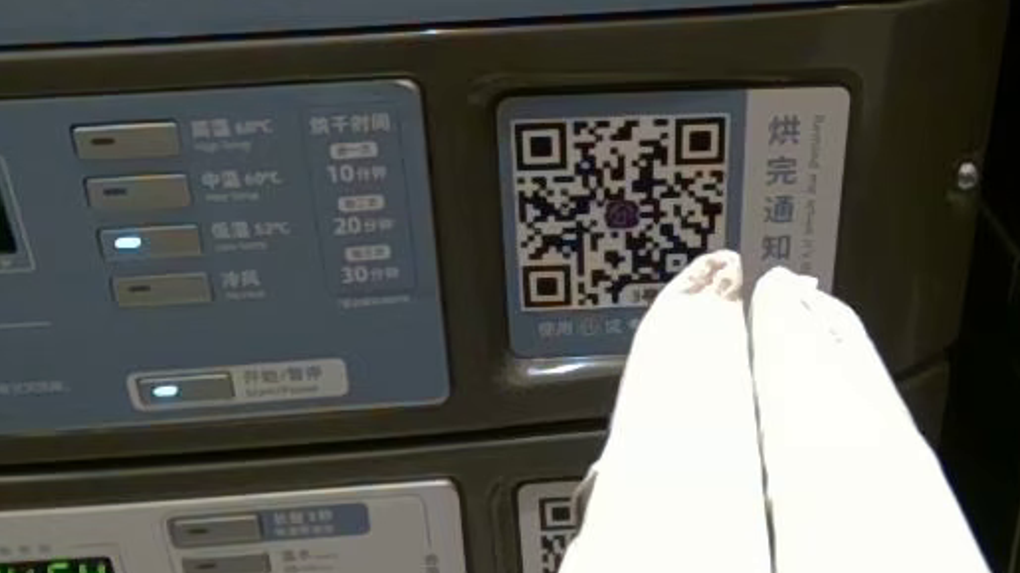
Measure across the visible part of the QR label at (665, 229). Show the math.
True span: about 10.1 cm
Edges: (502, 237), (840, 222)
Apparent span = sqrt((840 - 502)^2 + (237 - 222)^2) = 338 px
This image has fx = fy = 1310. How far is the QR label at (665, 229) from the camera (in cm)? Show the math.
Distance from the camera = focal length * true span / apparent span = 1310 * 10.1 / 338 = 39.1 cm
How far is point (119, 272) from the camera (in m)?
0.369
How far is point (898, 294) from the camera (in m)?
0.421
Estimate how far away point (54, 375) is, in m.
0.387
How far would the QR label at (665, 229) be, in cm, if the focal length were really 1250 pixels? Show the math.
Distance from the camera = focal length * true span / apparent span = 1250 * 10.1 / 338 = 37.4 cm
